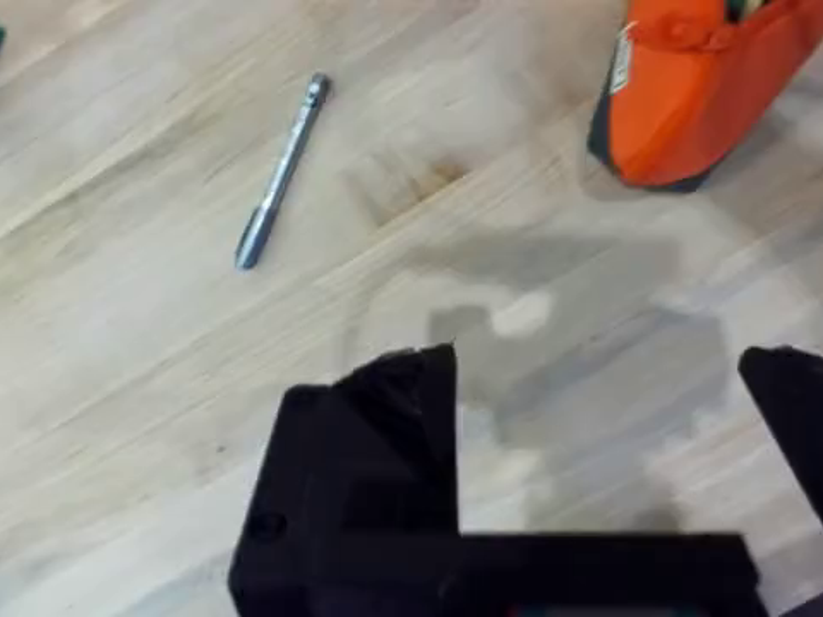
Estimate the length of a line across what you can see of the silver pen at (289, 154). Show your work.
Physical span ≈ 14.1 cm
Edge pixels: (242, 268), (322, 75)
Apparent span = √((322 - 242)² + (268 - 75)²) = 209 px
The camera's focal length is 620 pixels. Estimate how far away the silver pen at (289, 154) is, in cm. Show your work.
Depth = focal length · physical span / apparent span = 620 · 14.1 / 209 = 41.8 cm
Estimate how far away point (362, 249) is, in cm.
42.8
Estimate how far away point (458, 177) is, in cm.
42.1
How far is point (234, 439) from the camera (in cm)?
44.0
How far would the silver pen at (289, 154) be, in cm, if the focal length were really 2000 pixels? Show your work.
Depth = focal length · physical span / apparent span = 2000 · 14.1 / 209 = 134.9 cm
